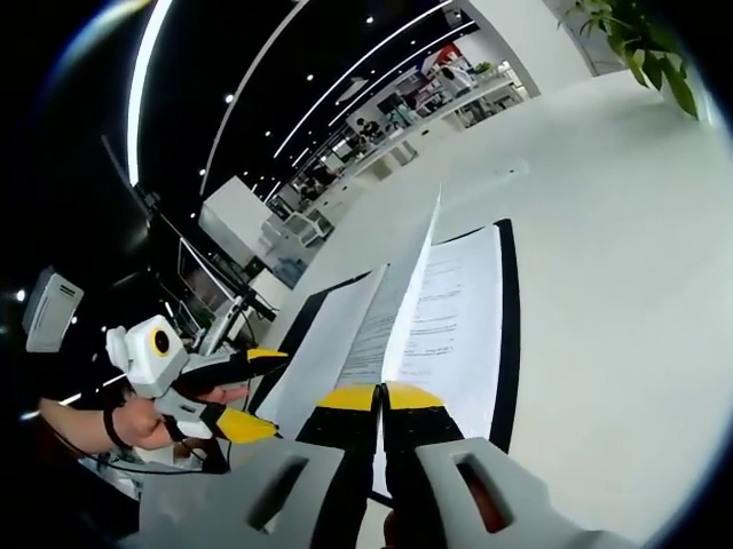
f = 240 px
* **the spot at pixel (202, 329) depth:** 47 in
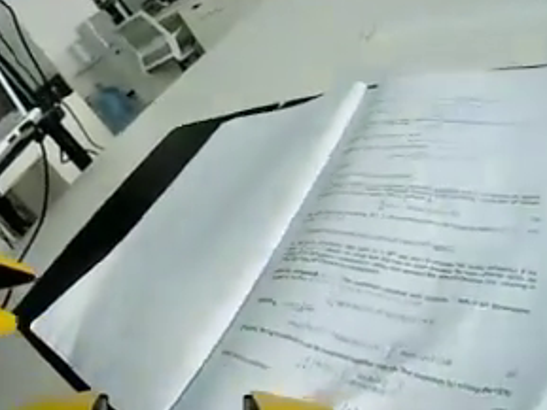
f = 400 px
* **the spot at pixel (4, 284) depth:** 10 in
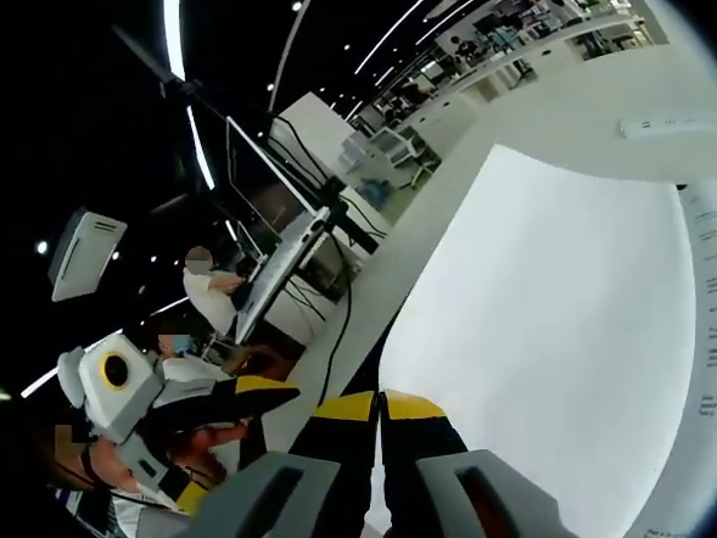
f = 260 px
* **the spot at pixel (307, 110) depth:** 157 in
